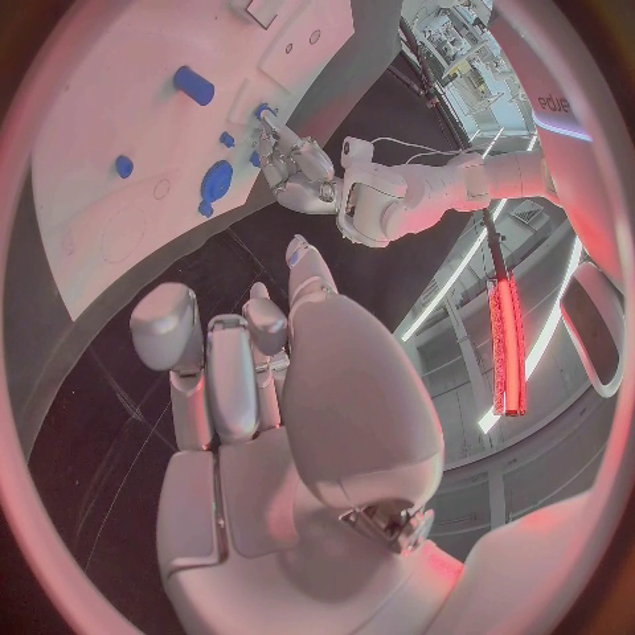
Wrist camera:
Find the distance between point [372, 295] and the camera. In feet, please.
roughly 4.1 feet
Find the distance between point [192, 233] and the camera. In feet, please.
roughly 0.9 feet
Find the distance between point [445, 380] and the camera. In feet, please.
roughly 7.4 feet
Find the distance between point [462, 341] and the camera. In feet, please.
roughly 6.2 feet
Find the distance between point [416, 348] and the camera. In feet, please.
roughly 9.2 feet
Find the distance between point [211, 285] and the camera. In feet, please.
roughly 2.4 feet
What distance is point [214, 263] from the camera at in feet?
roughly 2.5 feet
